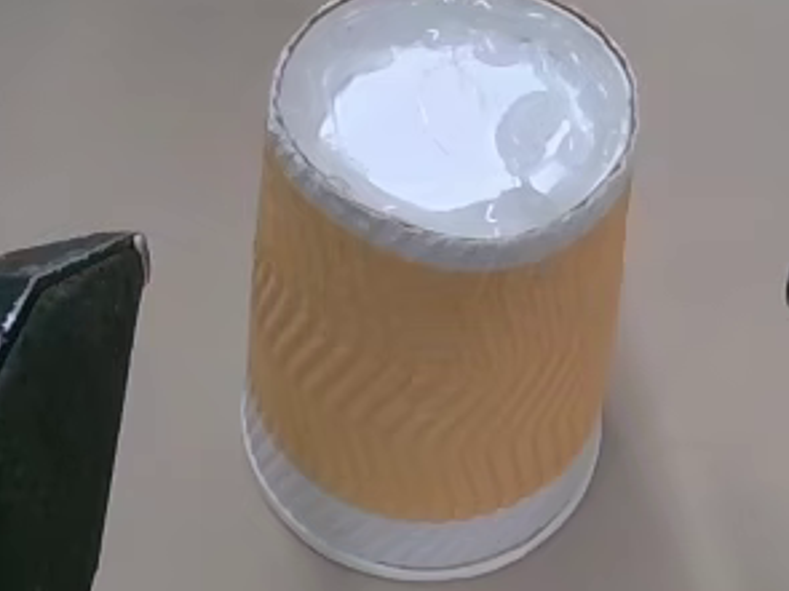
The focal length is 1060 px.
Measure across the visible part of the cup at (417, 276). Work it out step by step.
Physical size ≈ 5.8 cm
Edges: (256, 261), (618, 295)
Size in the image = √((618 − 256)² + (295 − 261)²) = 364 px
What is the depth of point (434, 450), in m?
0.167
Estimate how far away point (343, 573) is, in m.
0.197
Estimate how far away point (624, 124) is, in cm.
15.8
